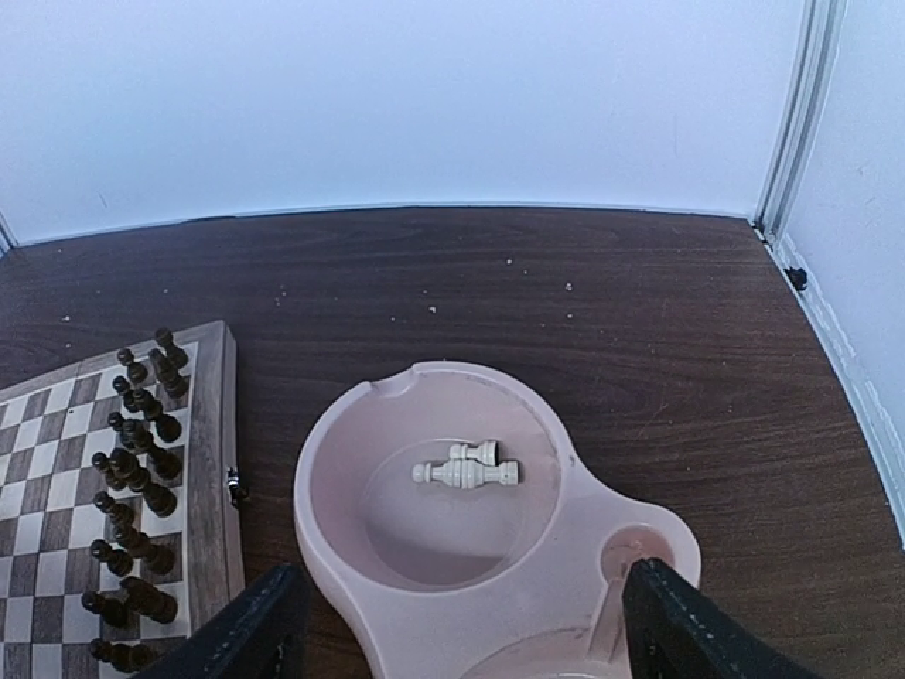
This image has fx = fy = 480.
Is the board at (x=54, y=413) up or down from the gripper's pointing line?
down
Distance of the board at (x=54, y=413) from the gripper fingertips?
37.3 centimeters
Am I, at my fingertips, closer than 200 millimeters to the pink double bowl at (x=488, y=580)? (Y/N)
Y
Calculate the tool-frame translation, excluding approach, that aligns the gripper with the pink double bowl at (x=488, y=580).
1.0 centimeters right; 7.7 centimeters down
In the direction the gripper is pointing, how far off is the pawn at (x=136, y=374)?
19.8 centimeters
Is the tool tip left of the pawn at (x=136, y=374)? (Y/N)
N
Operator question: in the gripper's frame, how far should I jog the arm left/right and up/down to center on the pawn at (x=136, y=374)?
24.0 centimeters left; 5.8 centimeters down
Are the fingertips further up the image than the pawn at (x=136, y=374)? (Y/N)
N
